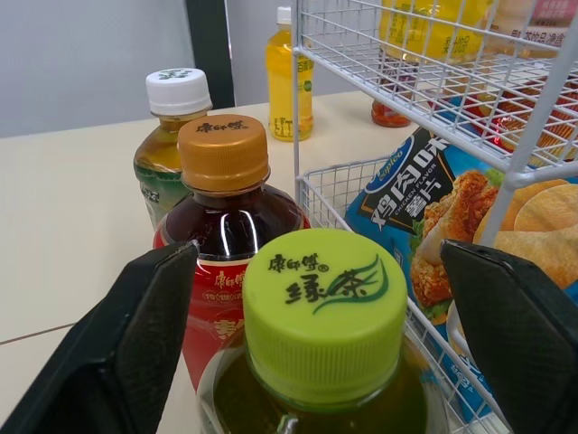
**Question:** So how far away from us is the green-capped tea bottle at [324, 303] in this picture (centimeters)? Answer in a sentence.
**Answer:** The estimated depth of the green-capped tea bottle at [324, 303] from the camera is 6.3 cm.

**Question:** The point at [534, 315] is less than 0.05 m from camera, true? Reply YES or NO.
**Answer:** NO.

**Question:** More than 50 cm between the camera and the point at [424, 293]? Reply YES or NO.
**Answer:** NO.

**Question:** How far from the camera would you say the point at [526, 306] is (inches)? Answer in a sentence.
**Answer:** The camera is separated from the point at [526, 306] by 2.6 in.

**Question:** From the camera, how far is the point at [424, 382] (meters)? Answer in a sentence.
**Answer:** The point at [424, 382] has a depth from the camera of 0.082 m.

